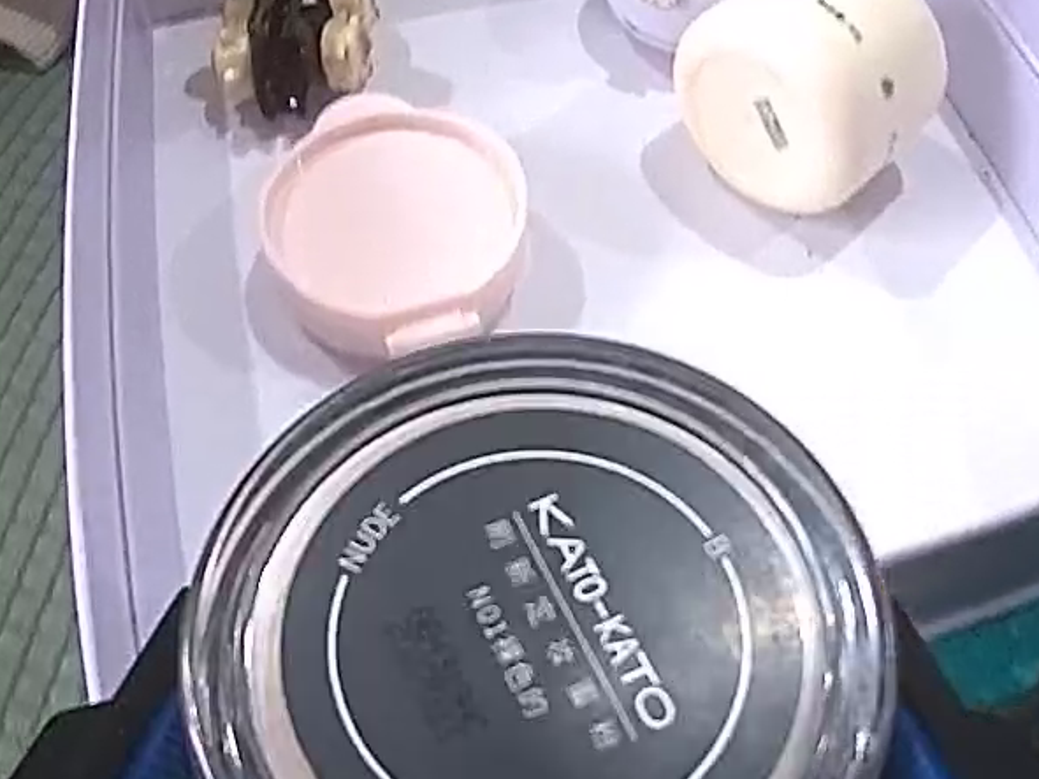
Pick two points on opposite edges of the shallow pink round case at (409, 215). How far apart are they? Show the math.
Physical span ≈ 5.8 cm
Edges: (262, 262), (525, 179)
Apparent span = √((525 - 262)² + (262 - 179)²) = 276 px
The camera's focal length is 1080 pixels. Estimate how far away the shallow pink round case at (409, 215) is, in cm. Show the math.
Depth = focal length · physical span / apparent span = 1080 · 5.8 / 276 = 22.7 cm
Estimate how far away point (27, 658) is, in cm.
19.6
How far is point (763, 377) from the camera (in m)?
0.230
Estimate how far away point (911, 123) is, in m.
0.230
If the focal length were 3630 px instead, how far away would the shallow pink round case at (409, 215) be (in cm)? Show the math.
Depth = focal length · physical span / apparent span = 3630 · 5.8 / 276 = 76.3 cm
